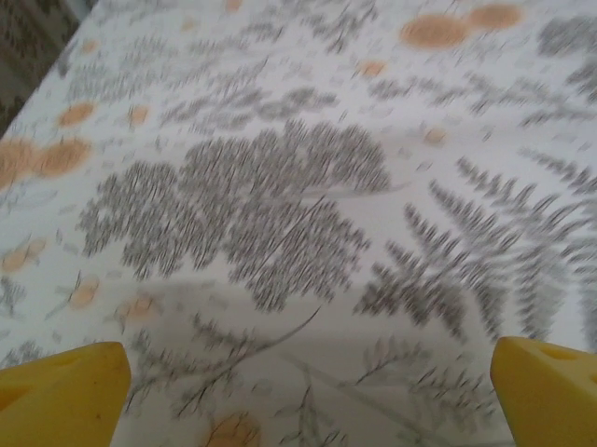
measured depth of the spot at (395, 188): 17 centimeters.
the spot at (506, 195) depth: 16 centimeters.
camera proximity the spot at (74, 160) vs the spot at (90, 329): The spot at (90, 329).
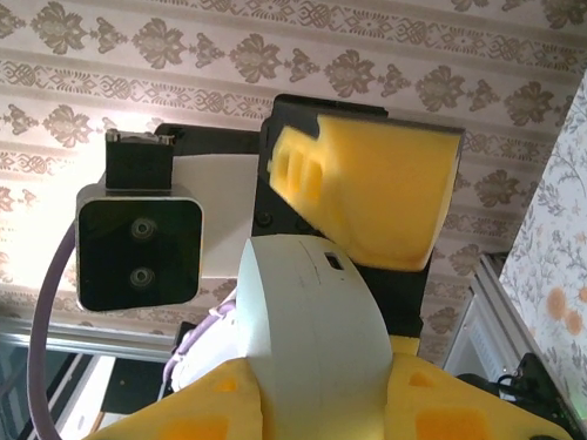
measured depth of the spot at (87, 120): 70 centimeters.
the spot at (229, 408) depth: 7 centimeters.
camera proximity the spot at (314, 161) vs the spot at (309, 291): The spot at (309, 291).
